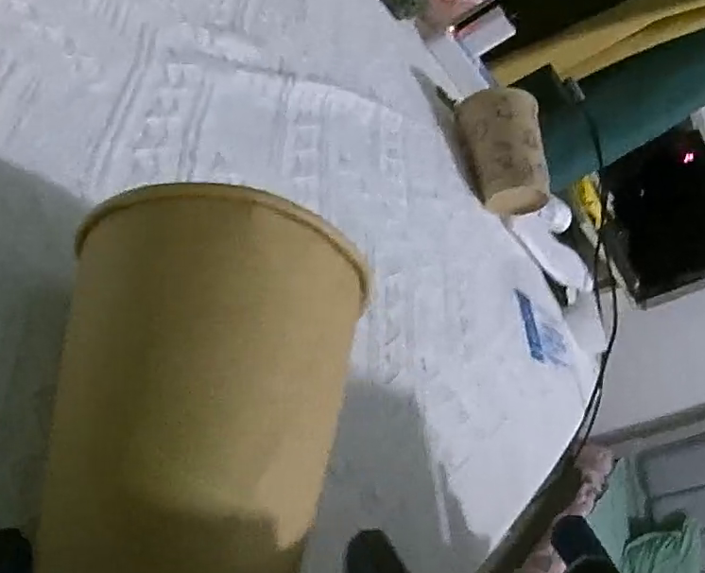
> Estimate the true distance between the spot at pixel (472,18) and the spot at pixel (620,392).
roughly 175.9 centimeters
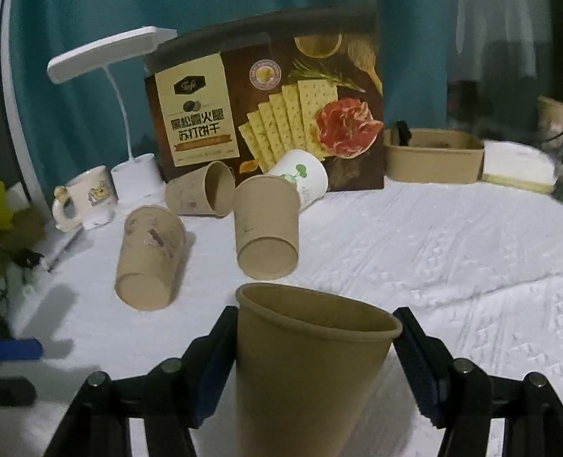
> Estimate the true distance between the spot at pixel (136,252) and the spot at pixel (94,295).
roughly 12.0 centimeters
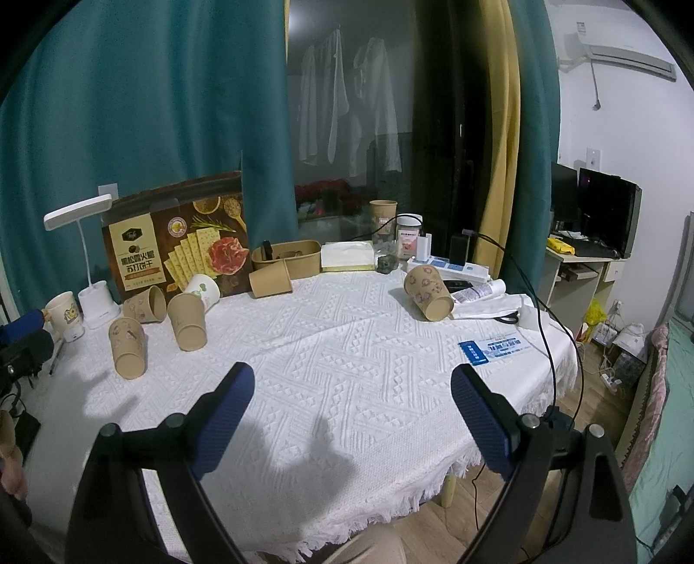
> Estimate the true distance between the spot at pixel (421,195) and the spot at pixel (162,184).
roughly 109.7 centimeters
